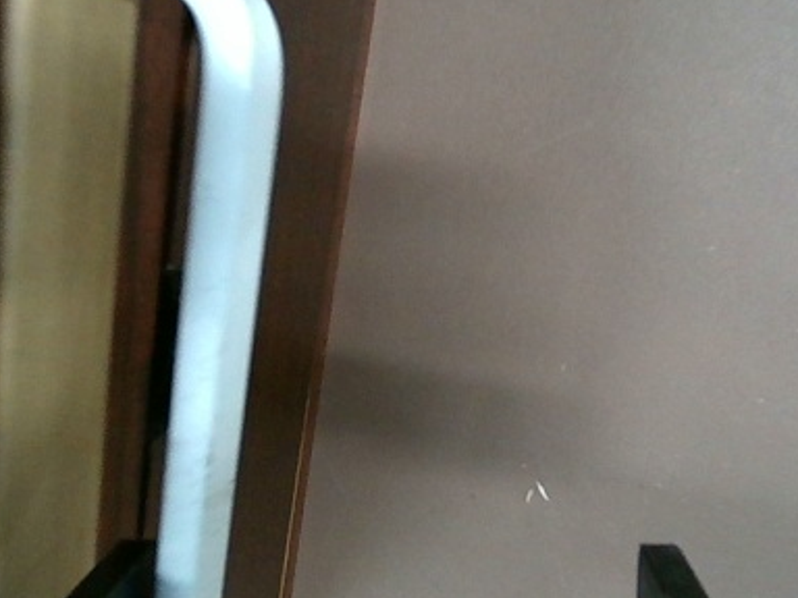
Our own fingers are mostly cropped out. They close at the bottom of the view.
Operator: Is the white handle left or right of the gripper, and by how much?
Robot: The lateral move that lines the hand up with the white handle is 0.020 m to the left.
